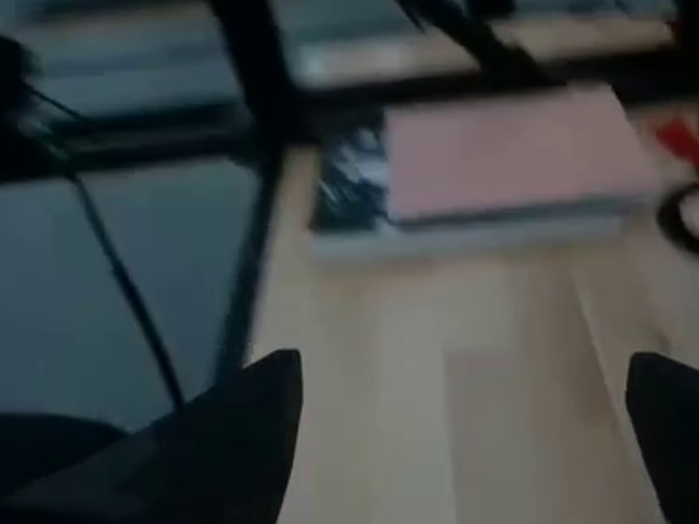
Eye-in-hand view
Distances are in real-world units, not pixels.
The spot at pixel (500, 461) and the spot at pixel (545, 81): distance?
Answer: It comes to 12.9 inches.
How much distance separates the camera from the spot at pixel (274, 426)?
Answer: That's 3.6 inches.
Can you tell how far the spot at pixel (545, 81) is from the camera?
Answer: I'd say 19.2 inches.
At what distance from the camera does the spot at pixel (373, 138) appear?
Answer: It's roughly 18.9 inches from the lens.
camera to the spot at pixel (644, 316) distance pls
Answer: About 13.3 inches.
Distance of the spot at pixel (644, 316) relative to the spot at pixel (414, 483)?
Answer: Roughly 6.5 inches in a straight line.
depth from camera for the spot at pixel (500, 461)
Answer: Its depth is about 11.6 inches.
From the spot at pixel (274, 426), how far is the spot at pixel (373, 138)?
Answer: Just about 16.1 inches.
